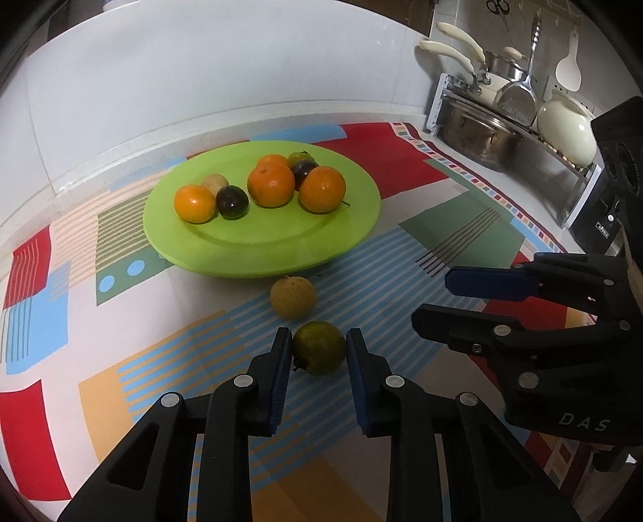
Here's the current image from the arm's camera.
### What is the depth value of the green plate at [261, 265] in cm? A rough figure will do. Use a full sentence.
The distance from the camera to the green plate at [261, 265] is 15 cm.

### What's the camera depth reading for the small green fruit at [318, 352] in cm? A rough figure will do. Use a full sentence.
Along the camera's viewing axis, the small green fruit at [318, 352] is 11 cm out.

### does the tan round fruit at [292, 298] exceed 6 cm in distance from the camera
Yes.

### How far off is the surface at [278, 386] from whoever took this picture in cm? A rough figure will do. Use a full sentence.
In this image, the depth of the surface at [278, 386] is roughly 8 cm.

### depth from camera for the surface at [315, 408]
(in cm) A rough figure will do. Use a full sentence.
The range from the camera to the surface at [315, 408] is 12 cm.

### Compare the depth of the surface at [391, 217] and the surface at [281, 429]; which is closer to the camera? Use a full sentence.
Of the surface at [391, 217] and the surface at [281, 429], nearest the camera position is the surface at [281, 429].

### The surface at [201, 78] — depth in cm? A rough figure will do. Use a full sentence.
Looking through the camera, the surface at [201, 78] is about 20 cm away.

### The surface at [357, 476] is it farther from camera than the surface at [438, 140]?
No.

